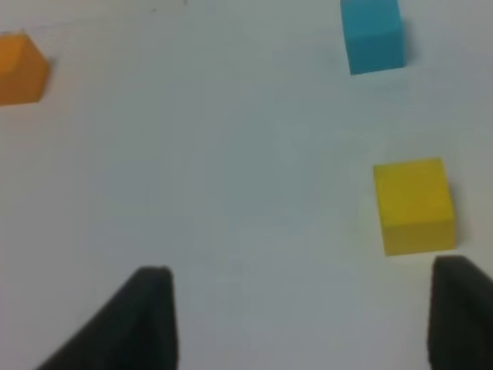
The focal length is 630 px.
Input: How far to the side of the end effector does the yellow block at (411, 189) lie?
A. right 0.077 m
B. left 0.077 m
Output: A
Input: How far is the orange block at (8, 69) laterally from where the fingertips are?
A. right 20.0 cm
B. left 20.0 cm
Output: B
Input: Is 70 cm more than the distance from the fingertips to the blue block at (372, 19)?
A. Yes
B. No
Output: A
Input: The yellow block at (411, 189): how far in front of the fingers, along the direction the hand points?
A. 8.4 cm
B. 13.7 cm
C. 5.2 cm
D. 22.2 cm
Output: D
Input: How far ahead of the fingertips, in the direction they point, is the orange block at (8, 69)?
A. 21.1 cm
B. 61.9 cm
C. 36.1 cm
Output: C
